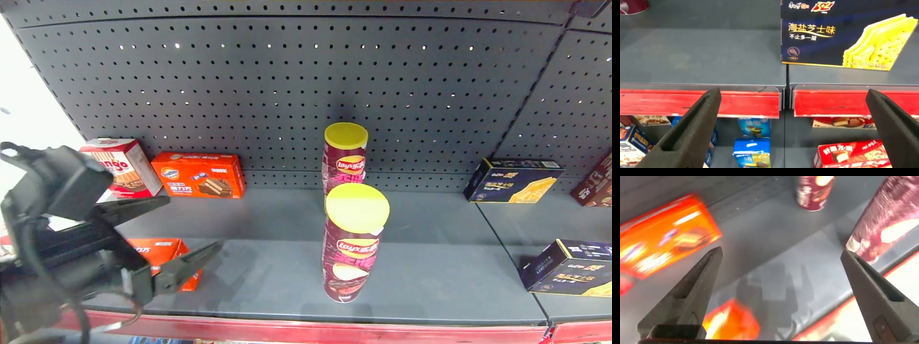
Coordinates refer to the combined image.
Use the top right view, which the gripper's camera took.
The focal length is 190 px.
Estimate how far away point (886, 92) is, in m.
0.253
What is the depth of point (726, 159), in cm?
62.1
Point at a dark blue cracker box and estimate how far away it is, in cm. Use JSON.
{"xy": [858, 30], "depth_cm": 23.0}
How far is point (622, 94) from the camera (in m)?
0.262
